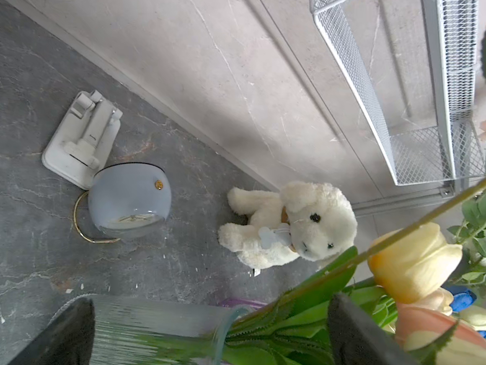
In this image, should the gripper shift left or right to widen the gap between itself and the plush dog located at (293, 225)? Answer: left
The plush dog located at (293, 225): which way does the round clock located at (130, 199) have to move to get there, right or left? Answer: right
The plush dog located at (293, 225) is where the round clock located at (130, 199) needs to go. Does it have to move closer to the camera or farther from the camera? Answer: farther
